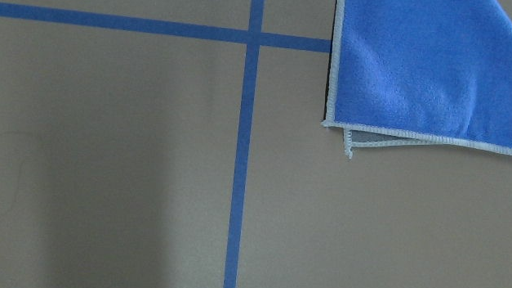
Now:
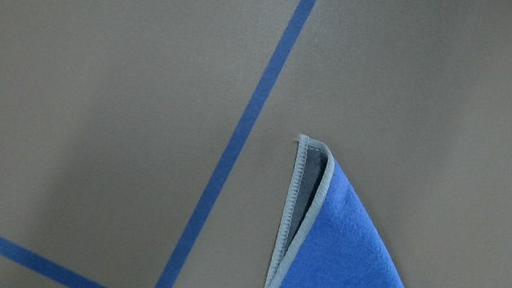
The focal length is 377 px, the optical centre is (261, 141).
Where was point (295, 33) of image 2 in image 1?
out of view
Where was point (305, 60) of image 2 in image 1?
out of view
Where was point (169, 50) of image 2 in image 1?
out of view
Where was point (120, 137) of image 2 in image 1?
out of view
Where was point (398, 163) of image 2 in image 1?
out of view
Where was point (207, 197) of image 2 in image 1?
out of view
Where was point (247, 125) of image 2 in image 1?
out of view
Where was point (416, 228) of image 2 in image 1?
out of view
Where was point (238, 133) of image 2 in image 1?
out of view
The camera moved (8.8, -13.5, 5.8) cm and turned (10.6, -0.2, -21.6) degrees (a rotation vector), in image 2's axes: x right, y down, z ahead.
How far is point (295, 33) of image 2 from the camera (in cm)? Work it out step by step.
Same point in image 1: out of view, so can't triangulate
Depth by eye ≈ 26.3 cm
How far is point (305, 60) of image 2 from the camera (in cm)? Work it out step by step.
Same point in image 1: out of view, so can't triangulate
Depth by eye ≈ 26.2 cm
